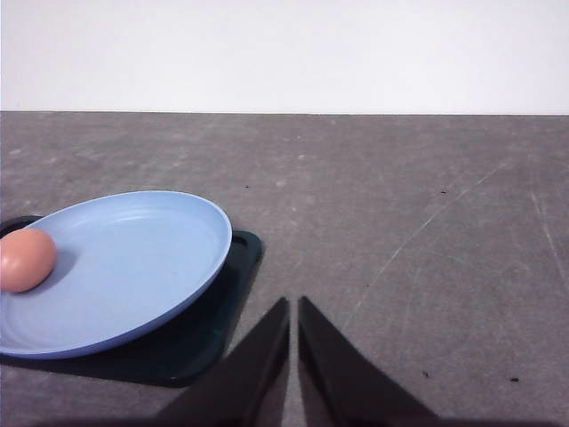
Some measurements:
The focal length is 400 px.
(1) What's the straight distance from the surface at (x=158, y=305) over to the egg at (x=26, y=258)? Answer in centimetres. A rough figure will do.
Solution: 11
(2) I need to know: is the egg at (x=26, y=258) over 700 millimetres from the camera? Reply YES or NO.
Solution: NO.
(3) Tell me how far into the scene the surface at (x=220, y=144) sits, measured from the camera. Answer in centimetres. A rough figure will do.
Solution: 60
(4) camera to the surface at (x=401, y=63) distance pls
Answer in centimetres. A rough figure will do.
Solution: 65
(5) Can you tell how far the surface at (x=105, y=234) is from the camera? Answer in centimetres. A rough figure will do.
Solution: 38
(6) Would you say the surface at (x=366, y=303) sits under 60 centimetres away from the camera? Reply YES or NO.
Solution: YES.
